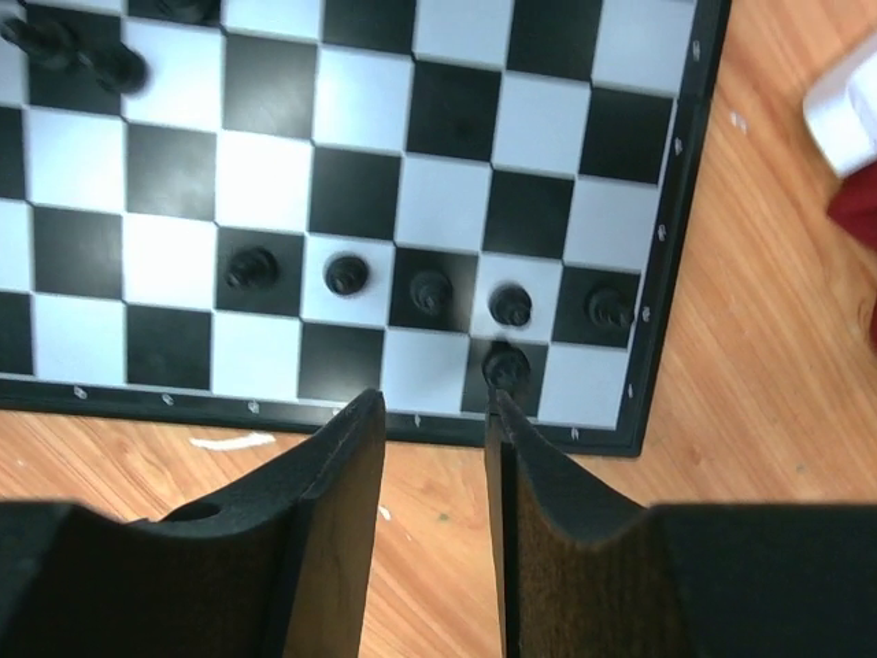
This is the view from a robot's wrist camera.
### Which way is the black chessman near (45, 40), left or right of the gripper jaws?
Measured against the claw, the black chessman near (45, 40) lies left.

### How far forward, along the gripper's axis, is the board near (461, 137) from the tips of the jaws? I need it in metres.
The board near (461, 137) lies ahead of the gripper tips, along the gripper axis, by 0.103 m.

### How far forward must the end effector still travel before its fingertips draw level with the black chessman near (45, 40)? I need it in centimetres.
The approach-axis offset between the TCP and the black chessman near (45, 40) is 10.2 cm.

